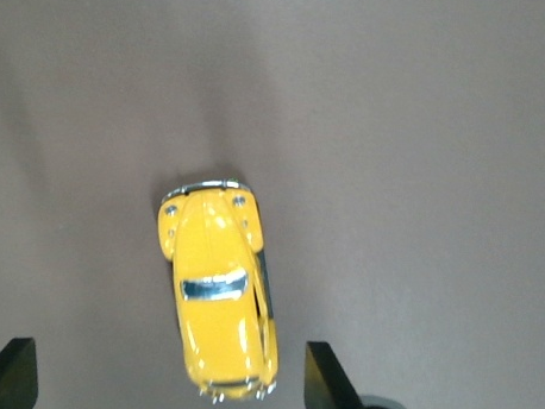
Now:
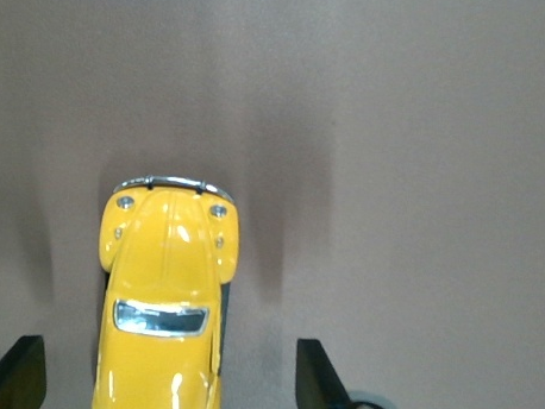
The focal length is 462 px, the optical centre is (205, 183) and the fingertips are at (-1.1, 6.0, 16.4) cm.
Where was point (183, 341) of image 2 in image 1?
[235, 300]
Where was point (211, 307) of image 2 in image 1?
[249, 271]
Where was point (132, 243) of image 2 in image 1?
[183, 237]
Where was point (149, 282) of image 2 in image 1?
[201, 263]
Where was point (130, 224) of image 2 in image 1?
[178, 224]
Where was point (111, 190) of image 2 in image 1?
[159, 202]
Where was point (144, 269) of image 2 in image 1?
[195, 254]
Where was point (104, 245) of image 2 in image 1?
[163, 244]
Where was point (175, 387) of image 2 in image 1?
[240, 332]
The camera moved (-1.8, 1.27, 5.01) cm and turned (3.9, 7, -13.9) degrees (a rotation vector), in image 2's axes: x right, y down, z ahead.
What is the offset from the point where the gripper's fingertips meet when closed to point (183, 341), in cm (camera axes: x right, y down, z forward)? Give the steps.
Match in image 1: (235, 300)
Lens distortion: small
With the camera's turn undone = (235, 300) rotated by (-3.9, -7, 13.9) degrees = (145, 331)
Parallax in x = 145 − 183 = -38 px
Pixels from centre = 145 − 205 = -60 px
Depth = (focal length × move right − pixels from centre × move ahead) / parallax = (462 × (-1.8) − (-60) × 5.01) / (-38) = (-831.6 − (-300.6)) / (-38) = -531 / (-38) = 14.0 cm
Right of the camera = (x − centre x) × depth / focal length = (183 − 205) × 14.0 / 462 = -0.7 cm
Down from the camera = (y − centre y) × depth / focal length = (341 − 183) × 14.0 / 462 = 4.8 cm
From the fingertips = (right, down, depth) − fingertips = (-0.7, 4.8, 14.0) − (-1.1, 6.0, 16.4) = (0.4, -1.2, -2.4) cm
Would the fingertips close on that exact spot? maybe
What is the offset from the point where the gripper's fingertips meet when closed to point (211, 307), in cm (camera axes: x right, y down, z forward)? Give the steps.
Match in image 1: (249, 271)
Lens distortion: small
With the camera's turn undone = (249, 271) rotated by (-3.9, -7, 13.9) degrees = (167, 305)
Parallax in x = 167 − 211 = -44 px
Pixels from centre = 167 − 205 = -38 px
Depth = (focal length × move right − pixels from centre × move ahead) / parallax = (462 × (-1.8) − (-38) × 5.01) / (-44) = (-831.6 − (-190.38)) / (-44) = -641.22 / (-44) = 14.6 cm
Right of the camera = (x − centre x) × depth / focal length = (211 − 205) × 14.6 / 462 = 0.2 cm
Down from the camera = (y − centre y) × depth / focal length = (307 − 183) × 14.6 / 462 = 3.9 cm
From the fingertips = (right, down, depth) − fingertips = (0.2, 3.9, 14.6) − (-1.1, 6.0, 16.4) = (1.3, -2.1, -1.8) cm
Would the fingertips close on that exact spot? no
